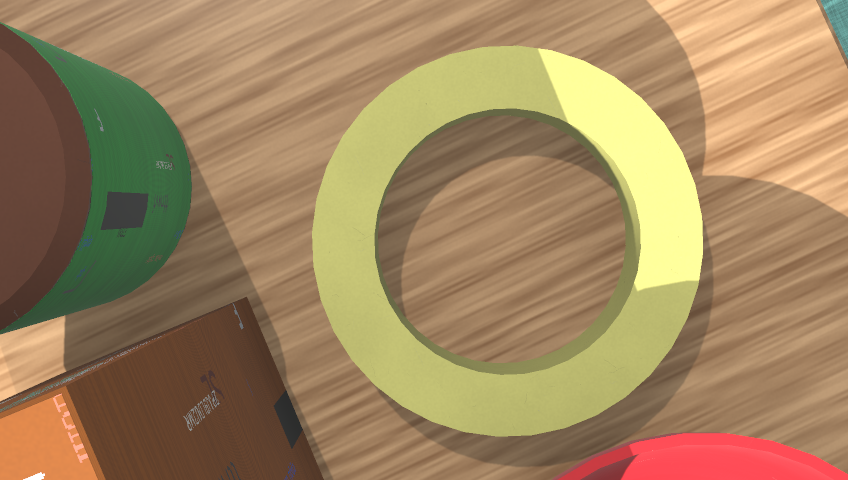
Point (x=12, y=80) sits twenty-three centimetres from the camera.
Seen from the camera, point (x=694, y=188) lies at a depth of thirty-two centimetres.
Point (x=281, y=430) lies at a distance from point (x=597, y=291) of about eleven centimetres.
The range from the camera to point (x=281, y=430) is thirty-one centimetres.
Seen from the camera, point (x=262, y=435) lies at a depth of twenty-eight centimetres.
